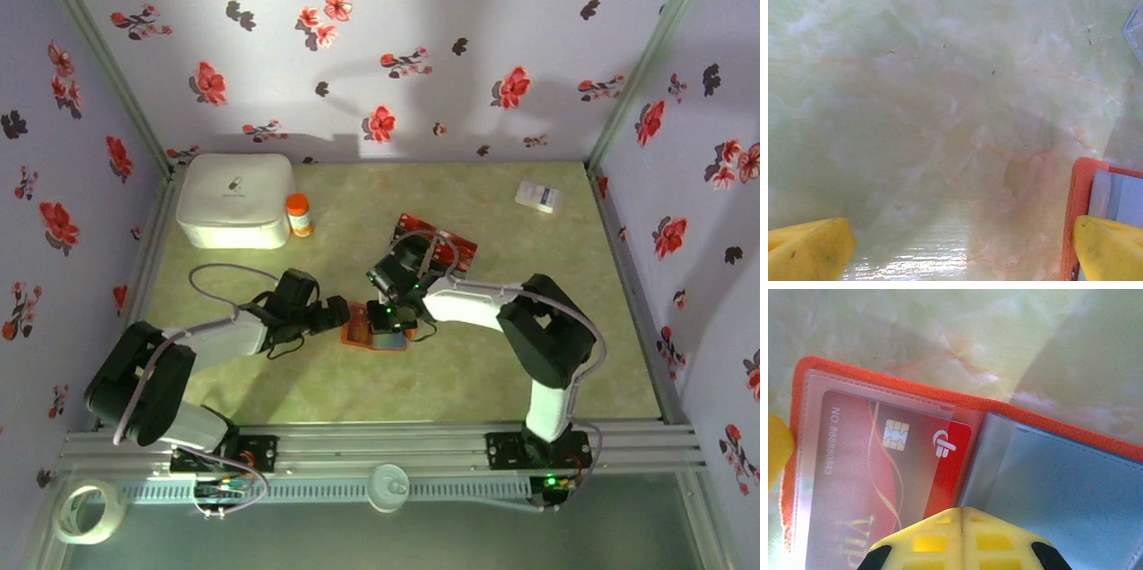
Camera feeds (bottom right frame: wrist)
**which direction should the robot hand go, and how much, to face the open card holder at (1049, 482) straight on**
Right: 3.0 cm, up: 2.3 cm

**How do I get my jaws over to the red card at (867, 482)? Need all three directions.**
Left: 3.9 cm, up: 1.2 cm, forward: 0.8 cm

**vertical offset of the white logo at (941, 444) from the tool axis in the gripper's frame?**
Up: 3.0 cm

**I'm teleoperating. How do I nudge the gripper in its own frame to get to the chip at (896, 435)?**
Left: 2.5 cm, up: 3.3 cm, forward: 0.9 cm

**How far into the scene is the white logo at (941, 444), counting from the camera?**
8.7 cm

